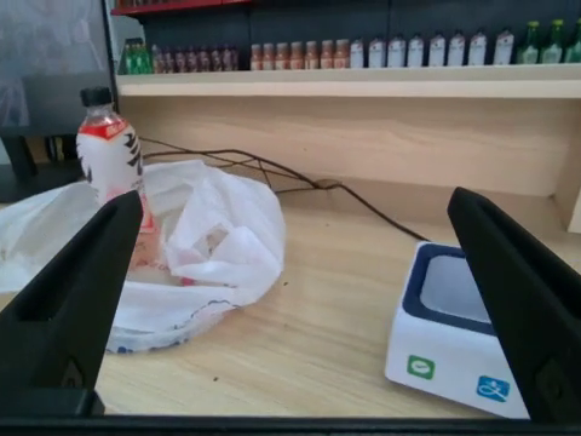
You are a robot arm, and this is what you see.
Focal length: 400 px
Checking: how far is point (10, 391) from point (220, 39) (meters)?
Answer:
2.481 m
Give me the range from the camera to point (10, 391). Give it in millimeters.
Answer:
58 mm
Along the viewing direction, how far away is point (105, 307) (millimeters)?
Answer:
92 mm
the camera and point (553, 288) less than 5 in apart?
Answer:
Yes
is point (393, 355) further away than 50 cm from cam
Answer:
No
